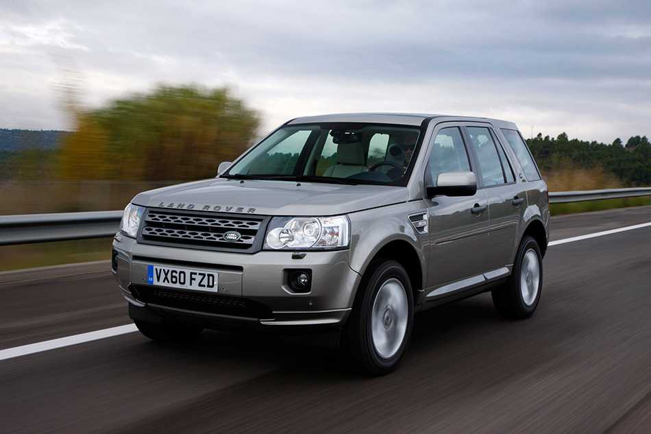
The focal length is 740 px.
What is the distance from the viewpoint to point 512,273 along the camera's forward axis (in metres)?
6.46

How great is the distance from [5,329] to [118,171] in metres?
6.05

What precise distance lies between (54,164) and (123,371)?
23.1 feet

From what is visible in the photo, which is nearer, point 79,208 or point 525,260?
point 525,260

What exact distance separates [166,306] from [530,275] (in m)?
3.66

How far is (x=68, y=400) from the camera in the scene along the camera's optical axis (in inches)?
163

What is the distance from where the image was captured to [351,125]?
5.82 meters

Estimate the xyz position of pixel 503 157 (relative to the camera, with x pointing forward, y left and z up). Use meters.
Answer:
(6.58, -1.59, 0.53)

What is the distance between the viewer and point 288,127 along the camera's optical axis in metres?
6.33

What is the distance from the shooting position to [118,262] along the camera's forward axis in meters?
4.75

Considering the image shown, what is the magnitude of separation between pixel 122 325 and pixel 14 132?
18.1 feet

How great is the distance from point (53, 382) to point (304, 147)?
265cm

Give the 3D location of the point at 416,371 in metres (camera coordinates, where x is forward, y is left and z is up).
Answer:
(4.86, -0.60, -1.02)

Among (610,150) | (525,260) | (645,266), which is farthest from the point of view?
(610,150)

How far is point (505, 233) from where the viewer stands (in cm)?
623

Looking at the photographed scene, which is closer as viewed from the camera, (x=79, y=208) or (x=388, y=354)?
(x=388, y=354)

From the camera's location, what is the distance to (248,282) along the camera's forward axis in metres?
4.20

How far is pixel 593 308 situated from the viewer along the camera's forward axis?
23.2ft

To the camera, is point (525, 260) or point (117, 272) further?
point (525, 260)

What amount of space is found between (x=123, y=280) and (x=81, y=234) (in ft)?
13.0

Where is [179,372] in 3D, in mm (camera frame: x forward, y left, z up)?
(4668, 922, -984)

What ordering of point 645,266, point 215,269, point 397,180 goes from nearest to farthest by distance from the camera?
point 215,269, point 397,180, point 645,266

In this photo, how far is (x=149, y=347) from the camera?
525 centimetres
